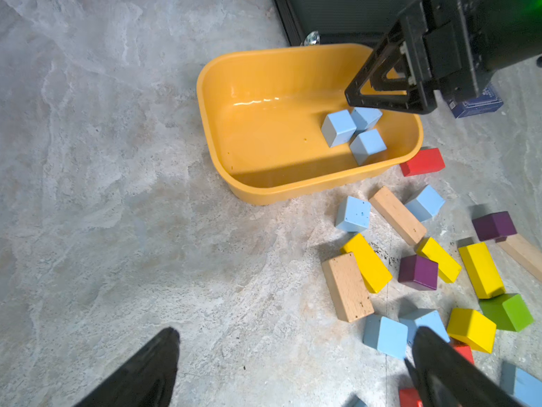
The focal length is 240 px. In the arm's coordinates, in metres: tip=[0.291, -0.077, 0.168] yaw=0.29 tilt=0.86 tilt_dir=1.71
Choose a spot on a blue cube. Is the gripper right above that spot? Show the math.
Blue cube: pixel (385, 336)
Going straight down, the gripper lands at: (268, 313)
Offset right in the image ~ 0.112 m
Offset up in the image ~ -0.019 m
Image right, in the arm's axes = (cos(yaw), sin(yaw)) = (cos(0.29), sin(0.29)) = (0.958, 0.286)
Image up, in the arm's axes = (-sin(yaw), cos(yaw)) = (-0.286, 0.958)
Move = offset right * image right + offset up * image up = 0.112 * (0.958, 0.286) + (-0.019) * (-0.286, 0.958) = (0.113, 0.014) m
Target = tip + move = (0.291, -0.077) + (0.113, 0.014) = (0.404, -0.063) m
Distance to move = sqrt(0.113**2 + 0.014**2) = 0.114 m
Lined up (within 0.02 m)? 0.114 >= 0.02, so no
